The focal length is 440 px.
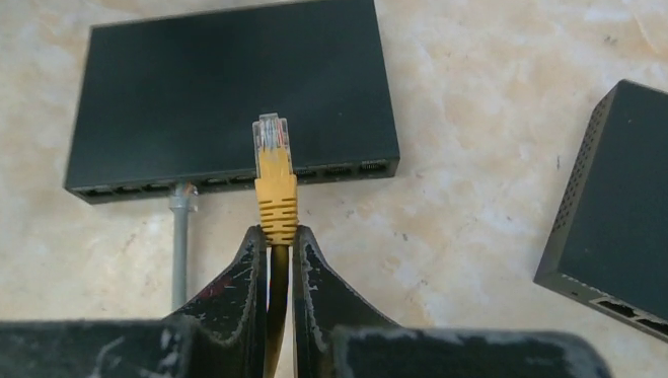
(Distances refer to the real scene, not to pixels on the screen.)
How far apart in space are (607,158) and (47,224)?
0.267 meters

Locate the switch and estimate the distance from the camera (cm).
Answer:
(232,82), 21.5 cm

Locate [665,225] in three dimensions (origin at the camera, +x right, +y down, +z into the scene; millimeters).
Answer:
(130, 14, 183)

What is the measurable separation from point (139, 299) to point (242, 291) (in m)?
0.137

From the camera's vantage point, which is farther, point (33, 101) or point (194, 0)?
point (194, 0)

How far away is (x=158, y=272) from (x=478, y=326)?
0.148 metres

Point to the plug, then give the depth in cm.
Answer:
[272, 165], 14.3 cm

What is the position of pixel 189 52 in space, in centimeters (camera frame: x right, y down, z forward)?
(-7.6, -7.2, 22.2)

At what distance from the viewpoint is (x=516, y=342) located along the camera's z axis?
1.36 inches

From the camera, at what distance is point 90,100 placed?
21.2 centimetres

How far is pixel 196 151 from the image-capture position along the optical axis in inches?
7.91

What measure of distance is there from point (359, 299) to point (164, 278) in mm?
145

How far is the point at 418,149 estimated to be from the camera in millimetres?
226

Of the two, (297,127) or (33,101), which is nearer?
(297,127)

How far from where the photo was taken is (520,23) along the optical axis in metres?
0.255

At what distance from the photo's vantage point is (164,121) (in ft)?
0.680

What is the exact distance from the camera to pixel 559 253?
0.603 feet

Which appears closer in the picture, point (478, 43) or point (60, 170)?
point (60, 170)

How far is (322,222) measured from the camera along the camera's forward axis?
0.699ft
